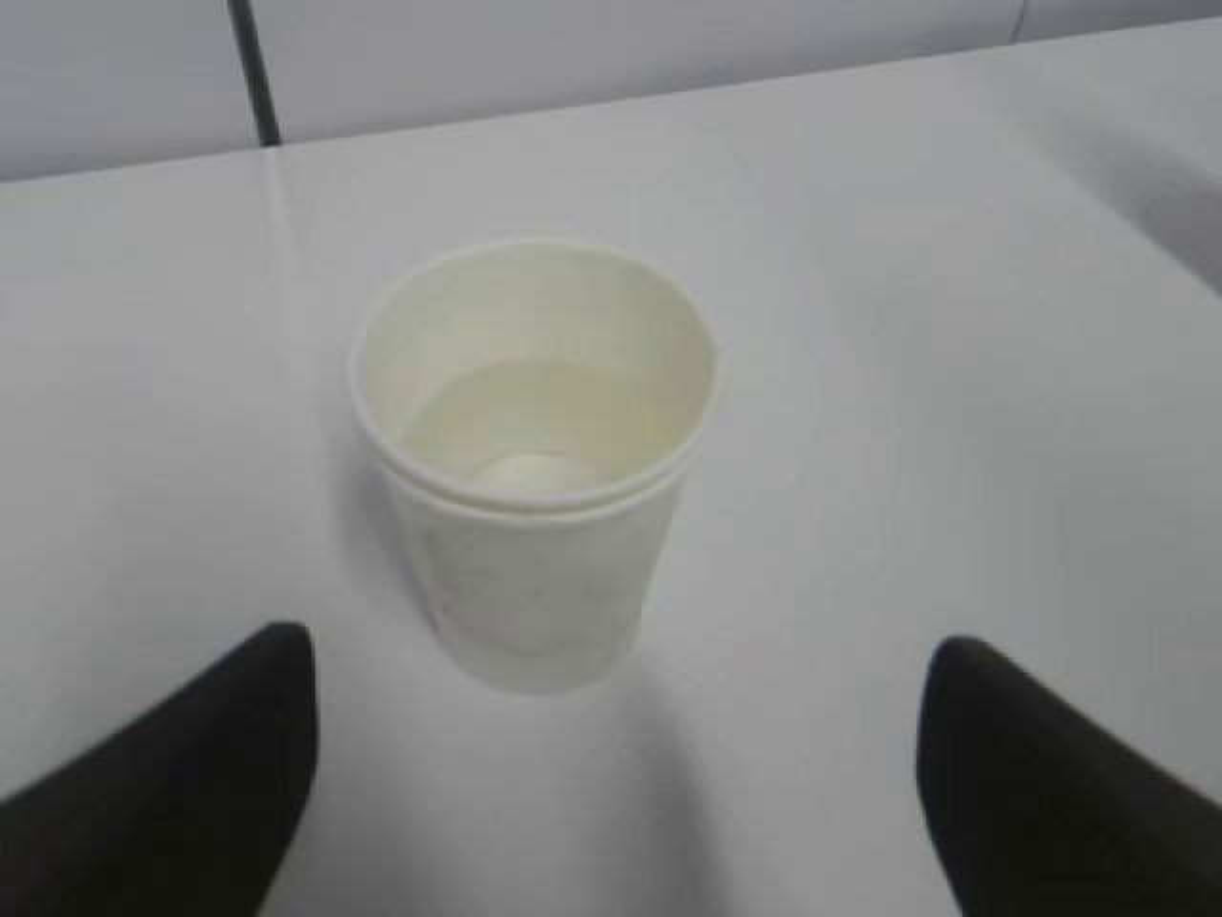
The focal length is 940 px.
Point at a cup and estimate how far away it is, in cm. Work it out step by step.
Pixel: (531, 381)
Endpoints: (442, 638), (578, 244)
Size in pixels = sqrt((578 - 442)^2 + (638 - 244)^2) = 417 px
Real size: about 9.3 cm
Distance from the camera = focal length * real size / size in pixels = 940 * 9.3 / 417 = 21.0 cm
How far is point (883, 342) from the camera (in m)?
0.316
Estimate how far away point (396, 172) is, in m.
0.375
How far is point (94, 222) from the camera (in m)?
0.339
